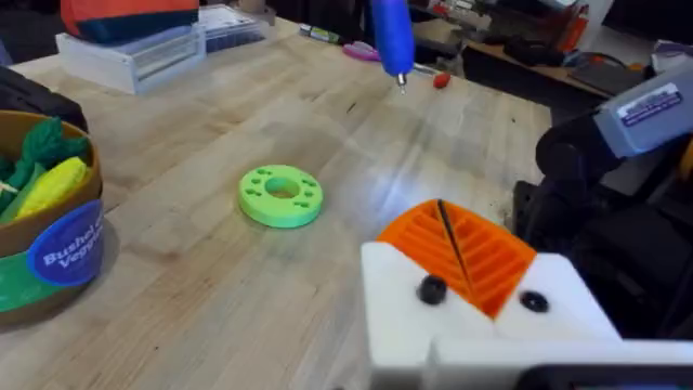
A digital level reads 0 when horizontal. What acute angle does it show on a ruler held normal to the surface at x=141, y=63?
7 deg.

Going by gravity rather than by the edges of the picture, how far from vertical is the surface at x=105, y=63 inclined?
1 deg.

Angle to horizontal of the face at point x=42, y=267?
85 deg.

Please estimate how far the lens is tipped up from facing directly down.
54 deg.

